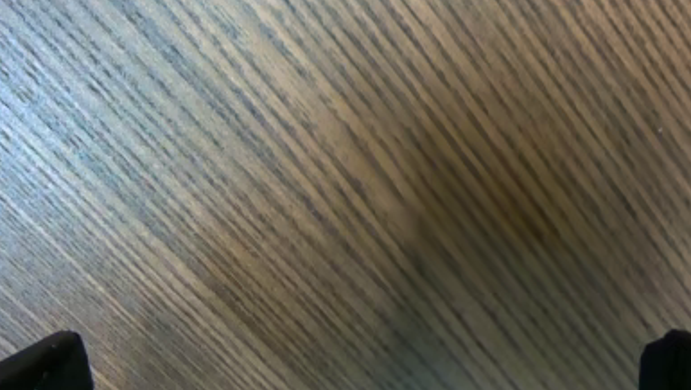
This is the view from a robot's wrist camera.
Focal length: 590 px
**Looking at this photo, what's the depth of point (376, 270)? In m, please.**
0.120 m

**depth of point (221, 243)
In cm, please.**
12.2 cm

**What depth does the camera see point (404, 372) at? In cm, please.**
12.7 cm

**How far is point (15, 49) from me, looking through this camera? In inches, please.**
4.5 in

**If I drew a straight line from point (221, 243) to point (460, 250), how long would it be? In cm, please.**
4.9 cm

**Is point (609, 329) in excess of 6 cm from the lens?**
Yep

